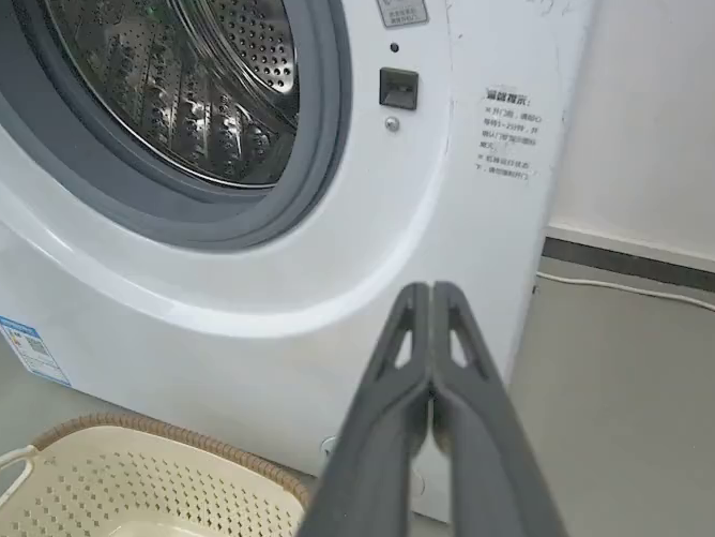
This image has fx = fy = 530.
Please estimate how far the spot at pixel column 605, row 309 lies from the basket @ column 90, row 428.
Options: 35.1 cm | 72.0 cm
72.0 cm
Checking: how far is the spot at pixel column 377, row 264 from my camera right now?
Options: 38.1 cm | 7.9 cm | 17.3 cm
38.1 cm
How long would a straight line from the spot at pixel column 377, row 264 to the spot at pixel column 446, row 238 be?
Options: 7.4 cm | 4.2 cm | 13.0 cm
7.4 cm
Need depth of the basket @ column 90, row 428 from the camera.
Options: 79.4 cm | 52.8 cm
52.8 cm
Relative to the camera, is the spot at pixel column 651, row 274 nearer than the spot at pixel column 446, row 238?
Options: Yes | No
No
